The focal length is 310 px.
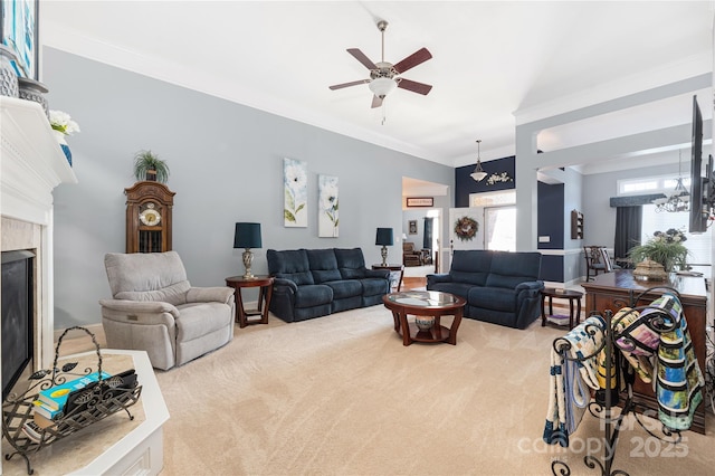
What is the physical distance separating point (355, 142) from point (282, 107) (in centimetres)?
168

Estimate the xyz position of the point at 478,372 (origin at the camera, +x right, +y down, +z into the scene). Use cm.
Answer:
(103, 115, 262)

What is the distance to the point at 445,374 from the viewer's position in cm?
257

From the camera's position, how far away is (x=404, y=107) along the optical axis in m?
5.14

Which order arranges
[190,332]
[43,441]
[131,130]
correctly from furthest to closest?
1. [131,130]
2. [190,332]
3. [43,441]

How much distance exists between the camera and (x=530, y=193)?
5.19 metres

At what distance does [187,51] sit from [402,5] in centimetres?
259

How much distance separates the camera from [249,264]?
416 cm

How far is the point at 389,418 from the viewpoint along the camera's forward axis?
6.43 feet

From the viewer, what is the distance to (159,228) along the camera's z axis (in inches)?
147

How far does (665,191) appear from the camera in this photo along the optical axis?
698 cm

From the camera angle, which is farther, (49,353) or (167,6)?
(167,6)

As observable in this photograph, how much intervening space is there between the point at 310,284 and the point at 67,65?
3.78m

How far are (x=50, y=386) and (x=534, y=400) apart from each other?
280 cm

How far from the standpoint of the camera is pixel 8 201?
48.4 inches

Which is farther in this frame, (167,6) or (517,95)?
(517,95)

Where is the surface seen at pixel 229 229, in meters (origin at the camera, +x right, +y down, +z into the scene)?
(-1.87, -0.12, 4.50)

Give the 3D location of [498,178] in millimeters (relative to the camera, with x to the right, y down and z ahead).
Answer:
(3427, -1449, 7461)

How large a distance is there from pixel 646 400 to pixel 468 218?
20.6 ft

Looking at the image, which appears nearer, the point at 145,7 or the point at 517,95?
the point at 145,7

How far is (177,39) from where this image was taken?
3451 mm

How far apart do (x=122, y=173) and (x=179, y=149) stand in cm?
72

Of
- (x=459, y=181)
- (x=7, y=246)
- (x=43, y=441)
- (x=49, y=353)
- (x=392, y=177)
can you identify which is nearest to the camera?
(x=43, y=441)
